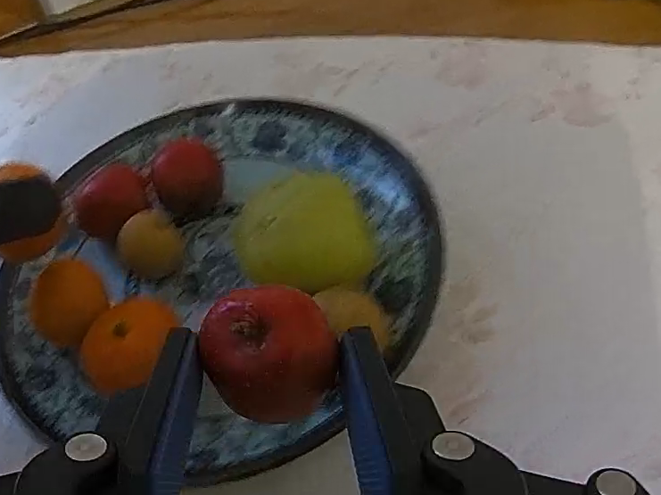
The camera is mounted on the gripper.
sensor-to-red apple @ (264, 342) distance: 10.8 cm.
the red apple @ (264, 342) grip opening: 2.7 cm.
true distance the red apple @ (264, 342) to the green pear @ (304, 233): 5.9 cm.
